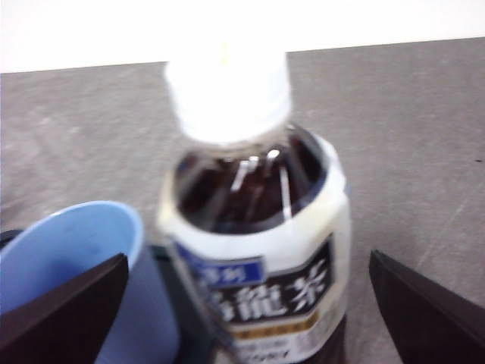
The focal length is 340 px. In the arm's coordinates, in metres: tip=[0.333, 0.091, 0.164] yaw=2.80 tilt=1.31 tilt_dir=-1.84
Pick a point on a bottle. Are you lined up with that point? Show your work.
Bottle: at (255, 212)
Where the gripper would land if lowered vertically: (251, 263)
Gap right in the picture: about 0.009 m
Gap up in the picture: about -0.014 m (measured parallel to the ground, though from here the point appears above the landing spot)
Picture right, in the arm's axes = (cos(yaw), sin(yaw)) = (cos(2.80), sin(2.80)) = (-0.942, 0.335)
Picture up, in the arm's axes = (-sin(yaw), cos(yaw)) = (-0.335, -0.942)
Move = gap right * picture right + gap up * picture up = 0.009 * (-0.942, 0.335) + (-0.014) * (-0.335, -0.942) = (-0.004, 0.016) m
Target = tip + move = (0.333, 0.091) + (-0.004, 0.016) = (0.329, 0.107) m
Distance to move = sqrt((-0.004)^2 + 0.016^2) = 0.016 m
Lined up (within 0.02 m)? 0.016 < 0.02, so yes
